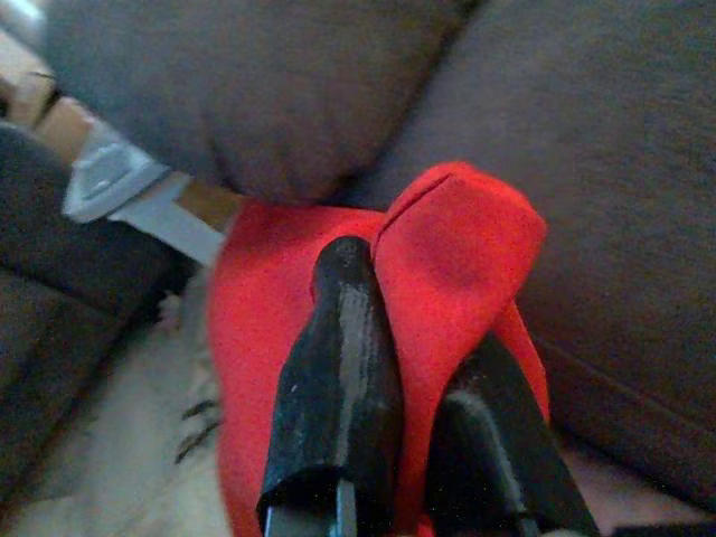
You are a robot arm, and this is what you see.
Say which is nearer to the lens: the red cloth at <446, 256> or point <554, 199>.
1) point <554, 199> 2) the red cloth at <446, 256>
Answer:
2)
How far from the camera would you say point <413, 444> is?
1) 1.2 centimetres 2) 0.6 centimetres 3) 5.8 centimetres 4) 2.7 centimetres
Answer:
3)
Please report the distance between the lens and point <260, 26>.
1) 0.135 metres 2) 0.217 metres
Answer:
2)
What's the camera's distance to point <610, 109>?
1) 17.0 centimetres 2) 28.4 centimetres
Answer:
1)
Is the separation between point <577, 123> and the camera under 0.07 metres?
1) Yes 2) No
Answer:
2)
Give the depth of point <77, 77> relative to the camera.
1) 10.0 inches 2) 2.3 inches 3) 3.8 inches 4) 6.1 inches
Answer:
1)
